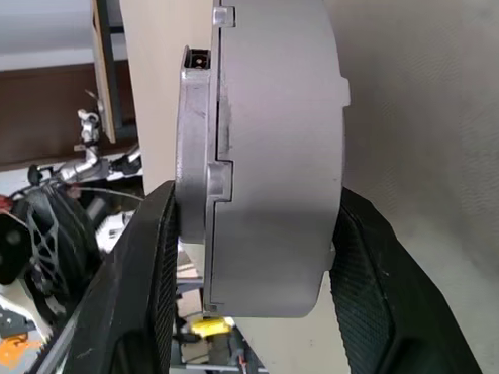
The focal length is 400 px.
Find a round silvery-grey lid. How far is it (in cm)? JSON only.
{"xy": [194, 164], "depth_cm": 8.6}
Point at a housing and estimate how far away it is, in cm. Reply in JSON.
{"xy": [279, 144], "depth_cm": 7.3}
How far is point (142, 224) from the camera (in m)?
0.077
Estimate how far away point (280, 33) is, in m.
0.083
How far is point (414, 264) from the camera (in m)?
0.069
